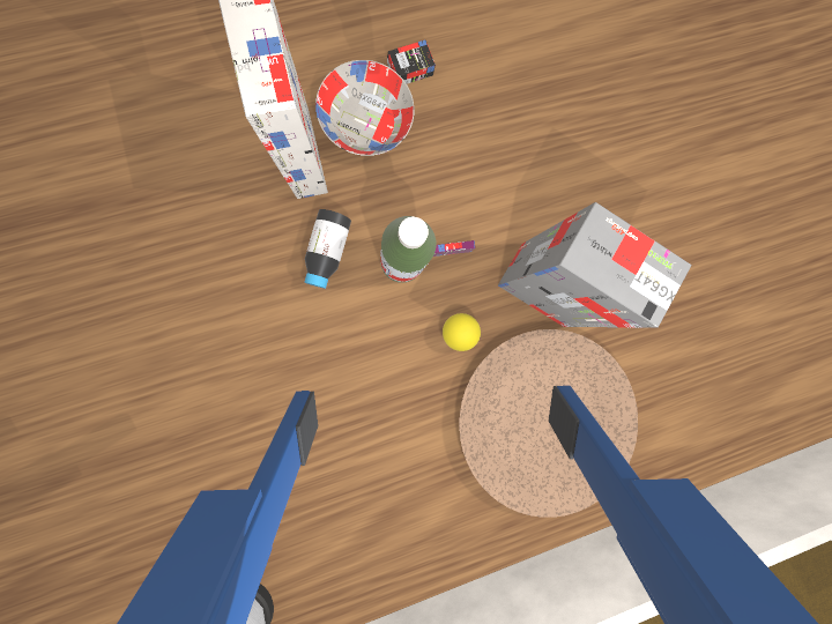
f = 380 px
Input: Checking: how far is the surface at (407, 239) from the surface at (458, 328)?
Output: 17.7 cm.
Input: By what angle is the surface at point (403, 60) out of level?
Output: 0 deg.
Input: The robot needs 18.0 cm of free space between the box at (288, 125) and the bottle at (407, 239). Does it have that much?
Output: No.
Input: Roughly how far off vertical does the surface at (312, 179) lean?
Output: 0 deg.
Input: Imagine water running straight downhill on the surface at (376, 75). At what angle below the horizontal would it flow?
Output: 54 deg.
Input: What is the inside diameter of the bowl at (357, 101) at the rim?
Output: 13.3 cm.
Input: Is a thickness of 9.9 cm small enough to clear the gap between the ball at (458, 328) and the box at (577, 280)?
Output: No.
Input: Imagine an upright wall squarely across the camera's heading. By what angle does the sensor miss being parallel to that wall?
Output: 84 deg.
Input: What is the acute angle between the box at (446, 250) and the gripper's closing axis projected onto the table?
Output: 7 deg.
